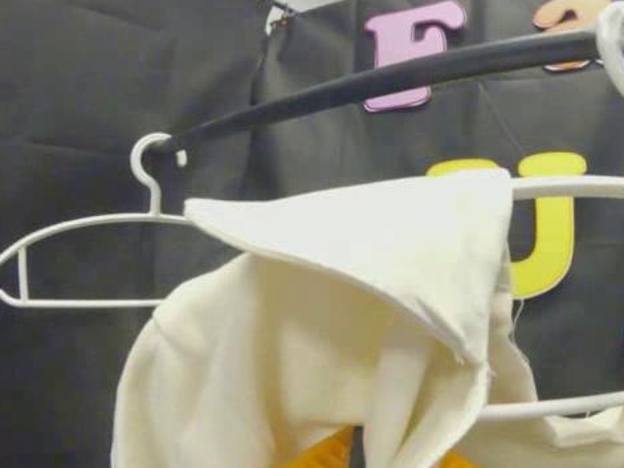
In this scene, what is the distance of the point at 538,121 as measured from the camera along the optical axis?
75.8cm

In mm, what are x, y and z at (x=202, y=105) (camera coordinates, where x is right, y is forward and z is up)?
(-321, 1123, 405)

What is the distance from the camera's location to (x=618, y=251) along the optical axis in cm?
61.2

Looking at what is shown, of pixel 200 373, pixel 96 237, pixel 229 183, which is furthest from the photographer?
pixel 229 183

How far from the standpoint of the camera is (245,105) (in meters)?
1.213

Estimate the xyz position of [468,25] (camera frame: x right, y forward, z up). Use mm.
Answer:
(363, 857, 573)

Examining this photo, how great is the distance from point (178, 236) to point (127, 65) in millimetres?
534

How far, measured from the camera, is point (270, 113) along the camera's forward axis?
29.9 cm

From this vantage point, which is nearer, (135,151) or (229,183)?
(135,151)

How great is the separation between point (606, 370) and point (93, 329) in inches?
42.82

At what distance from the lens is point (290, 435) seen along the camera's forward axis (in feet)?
0.485

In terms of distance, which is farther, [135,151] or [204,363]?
[135,151]

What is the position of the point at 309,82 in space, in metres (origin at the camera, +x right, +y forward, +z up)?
(-0.017, 1.123, 0.480)

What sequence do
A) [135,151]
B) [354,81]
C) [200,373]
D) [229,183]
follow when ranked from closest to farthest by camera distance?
[200,373], [354,81], [135,151], [229,183]

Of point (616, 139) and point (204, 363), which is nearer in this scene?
point (204, 363)

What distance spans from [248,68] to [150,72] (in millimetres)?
333

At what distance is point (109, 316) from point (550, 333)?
0.963 metres

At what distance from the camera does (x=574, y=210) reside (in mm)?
671

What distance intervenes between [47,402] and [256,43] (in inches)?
51.98

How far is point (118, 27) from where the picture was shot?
3.053 feet

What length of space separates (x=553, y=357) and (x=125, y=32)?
4.342ft

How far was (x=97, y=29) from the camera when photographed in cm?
89.1

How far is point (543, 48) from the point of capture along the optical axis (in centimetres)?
15.7
